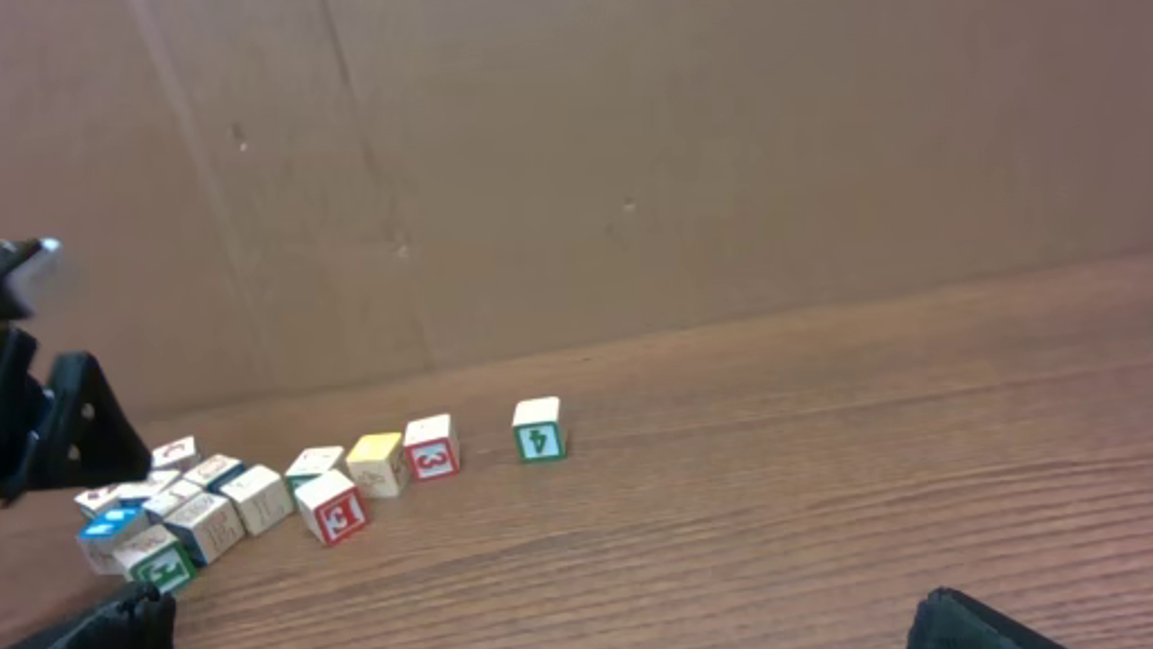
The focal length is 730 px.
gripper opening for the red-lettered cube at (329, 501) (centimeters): 3
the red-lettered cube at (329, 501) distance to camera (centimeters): 44
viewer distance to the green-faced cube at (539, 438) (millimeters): 477
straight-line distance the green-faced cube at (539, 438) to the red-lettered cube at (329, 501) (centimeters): 13
